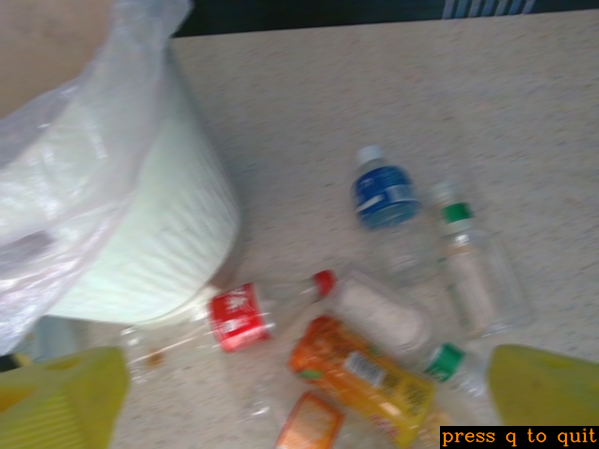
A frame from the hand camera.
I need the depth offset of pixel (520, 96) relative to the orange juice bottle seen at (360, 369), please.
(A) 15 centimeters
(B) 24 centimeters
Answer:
A
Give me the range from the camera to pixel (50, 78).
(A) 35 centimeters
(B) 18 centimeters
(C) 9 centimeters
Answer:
A
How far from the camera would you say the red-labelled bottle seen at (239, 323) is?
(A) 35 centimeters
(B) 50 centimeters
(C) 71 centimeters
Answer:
A
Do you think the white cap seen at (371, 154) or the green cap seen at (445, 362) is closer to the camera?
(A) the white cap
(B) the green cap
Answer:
B
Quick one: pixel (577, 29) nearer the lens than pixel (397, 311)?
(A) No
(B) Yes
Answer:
A
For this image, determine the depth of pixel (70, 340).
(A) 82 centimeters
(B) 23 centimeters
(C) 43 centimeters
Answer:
C
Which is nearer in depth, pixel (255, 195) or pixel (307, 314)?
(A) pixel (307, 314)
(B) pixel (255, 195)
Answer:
A
